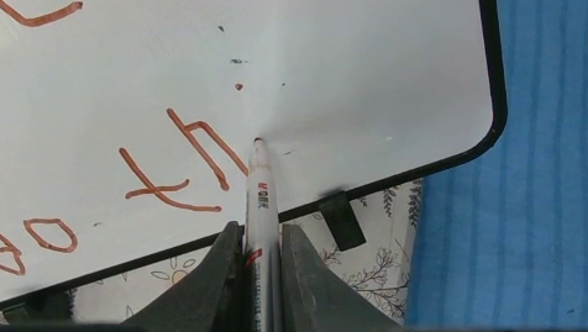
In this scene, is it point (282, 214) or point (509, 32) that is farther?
point (509, 32)

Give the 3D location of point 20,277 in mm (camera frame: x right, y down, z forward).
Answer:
(-131, 53, 248)

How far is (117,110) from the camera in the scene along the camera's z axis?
0.20 meters

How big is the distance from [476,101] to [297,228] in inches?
4.16

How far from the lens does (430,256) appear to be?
0.24 meters

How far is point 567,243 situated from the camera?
23.1 cm

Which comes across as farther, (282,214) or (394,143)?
(282,214)

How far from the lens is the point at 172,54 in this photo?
0.18 metres

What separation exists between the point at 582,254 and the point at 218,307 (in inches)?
7.68

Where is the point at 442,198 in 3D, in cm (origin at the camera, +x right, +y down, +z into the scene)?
(6.7, 1.5, 24.5)

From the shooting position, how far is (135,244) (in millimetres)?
240

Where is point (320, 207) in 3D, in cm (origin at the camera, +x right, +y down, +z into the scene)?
(1.1, 1.8, 22.8)

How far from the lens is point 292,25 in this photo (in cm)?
18.2

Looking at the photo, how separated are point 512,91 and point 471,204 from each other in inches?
2.27

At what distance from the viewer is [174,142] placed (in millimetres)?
207

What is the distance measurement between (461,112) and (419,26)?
0.137 ft

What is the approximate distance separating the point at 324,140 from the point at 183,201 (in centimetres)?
6.6

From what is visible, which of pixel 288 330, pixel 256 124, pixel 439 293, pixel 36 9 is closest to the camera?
pixel 288 330

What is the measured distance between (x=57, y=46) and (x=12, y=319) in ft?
0.46

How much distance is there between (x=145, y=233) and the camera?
23.6 centimetres

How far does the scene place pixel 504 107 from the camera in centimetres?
21.7

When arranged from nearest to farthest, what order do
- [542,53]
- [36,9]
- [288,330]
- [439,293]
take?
[288,330], [36,9], [439,293], [542,53]

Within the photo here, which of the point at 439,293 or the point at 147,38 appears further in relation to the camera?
the point at 439,293
